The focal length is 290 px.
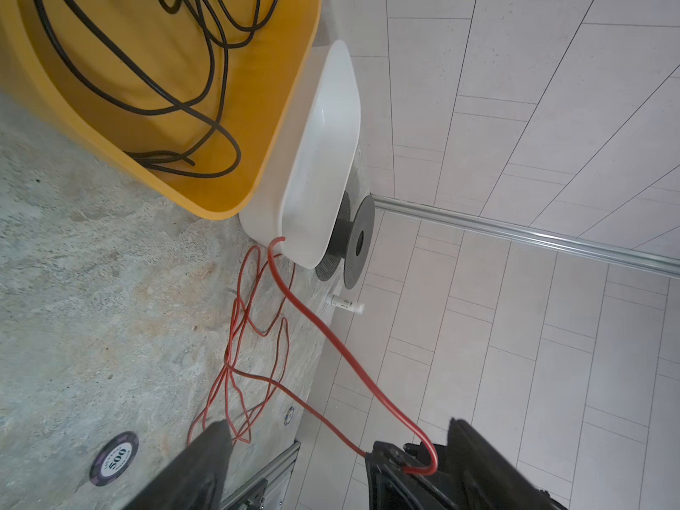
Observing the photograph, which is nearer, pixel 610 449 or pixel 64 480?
pixel 64 480

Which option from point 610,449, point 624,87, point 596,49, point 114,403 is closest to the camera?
point 114,403

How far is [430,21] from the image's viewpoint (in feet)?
1.441

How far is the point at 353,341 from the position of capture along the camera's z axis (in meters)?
0.856

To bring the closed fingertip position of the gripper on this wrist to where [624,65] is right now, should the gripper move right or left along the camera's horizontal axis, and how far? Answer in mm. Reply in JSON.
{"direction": "right", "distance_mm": 390}

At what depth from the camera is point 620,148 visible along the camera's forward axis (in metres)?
0.513

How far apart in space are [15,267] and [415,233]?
34.03 inches

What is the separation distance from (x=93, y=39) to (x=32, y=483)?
0.272 metres

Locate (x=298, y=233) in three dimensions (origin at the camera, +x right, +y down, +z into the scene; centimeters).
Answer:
(-6.6, -2.9, 44.7)

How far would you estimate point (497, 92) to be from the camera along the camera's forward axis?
503 mm

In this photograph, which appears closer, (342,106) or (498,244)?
(342,106)

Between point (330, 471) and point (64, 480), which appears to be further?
point (330, 471)

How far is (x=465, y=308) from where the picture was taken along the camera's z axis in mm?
824

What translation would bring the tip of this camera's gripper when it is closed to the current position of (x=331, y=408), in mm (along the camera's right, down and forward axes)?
(-23, 364, 718)

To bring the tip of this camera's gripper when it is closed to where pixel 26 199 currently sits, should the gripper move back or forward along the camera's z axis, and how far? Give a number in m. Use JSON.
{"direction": "forward", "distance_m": 0.067}

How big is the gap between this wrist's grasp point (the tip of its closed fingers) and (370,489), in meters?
0.134

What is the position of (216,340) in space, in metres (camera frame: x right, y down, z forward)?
(-0.150, 0.098, 0.343)

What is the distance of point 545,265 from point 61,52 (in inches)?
39.24

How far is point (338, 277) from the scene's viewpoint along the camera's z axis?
769 mm

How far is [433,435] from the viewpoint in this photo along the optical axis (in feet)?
2.468

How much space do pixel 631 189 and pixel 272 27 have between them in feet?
2.381

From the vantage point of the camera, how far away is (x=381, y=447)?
17.6cm

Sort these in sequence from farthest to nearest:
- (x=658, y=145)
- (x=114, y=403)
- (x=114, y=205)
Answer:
(x=658, y=145)
(x=114, y=403)
(x=114, y=205)

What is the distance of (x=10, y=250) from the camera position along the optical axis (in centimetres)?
15.6

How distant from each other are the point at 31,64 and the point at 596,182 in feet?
2.674

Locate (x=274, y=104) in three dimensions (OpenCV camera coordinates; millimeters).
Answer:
(-58, -123, 259)

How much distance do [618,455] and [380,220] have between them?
0.835 metres
